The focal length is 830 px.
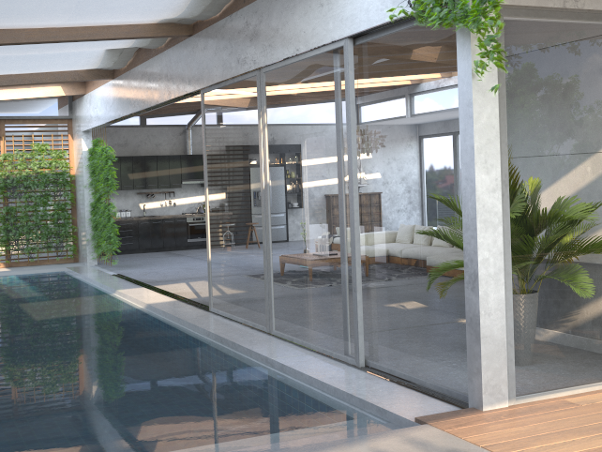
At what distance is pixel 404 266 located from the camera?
642 cm

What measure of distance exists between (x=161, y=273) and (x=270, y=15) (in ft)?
25.2

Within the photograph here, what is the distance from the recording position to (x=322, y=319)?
297 inches

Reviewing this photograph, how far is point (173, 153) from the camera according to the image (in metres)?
20.2

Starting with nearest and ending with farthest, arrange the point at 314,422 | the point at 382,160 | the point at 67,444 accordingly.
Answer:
the point at 67,444 < the point at 314,422 < the point at 382,160

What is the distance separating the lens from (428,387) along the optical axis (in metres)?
6.23

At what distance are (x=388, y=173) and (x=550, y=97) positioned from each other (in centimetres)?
137

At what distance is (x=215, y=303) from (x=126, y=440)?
4712mm

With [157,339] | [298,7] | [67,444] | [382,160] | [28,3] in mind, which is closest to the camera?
[67,444]

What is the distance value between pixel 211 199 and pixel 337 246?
3148 mm

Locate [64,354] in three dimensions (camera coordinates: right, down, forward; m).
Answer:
(-2.34, 1.28, 8.16)

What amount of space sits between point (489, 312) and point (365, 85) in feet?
7.34

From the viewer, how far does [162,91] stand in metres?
11.5

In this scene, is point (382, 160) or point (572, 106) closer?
point (572, 106)

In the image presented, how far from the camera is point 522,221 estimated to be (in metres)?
5.69

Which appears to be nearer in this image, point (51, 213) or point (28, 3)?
point (28, 3)

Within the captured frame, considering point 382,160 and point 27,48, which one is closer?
point 382,160

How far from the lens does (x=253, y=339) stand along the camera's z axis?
8394 millimetres

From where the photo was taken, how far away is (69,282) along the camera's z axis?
1439 centimetres

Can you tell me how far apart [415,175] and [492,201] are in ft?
2.75

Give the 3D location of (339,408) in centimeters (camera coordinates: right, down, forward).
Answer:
(27, 130, 600)

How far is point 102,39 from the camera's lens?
388 inches

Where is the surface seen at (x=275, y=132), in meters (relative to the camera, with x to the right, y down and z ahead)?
(-0.26, -0.93, 8.22)
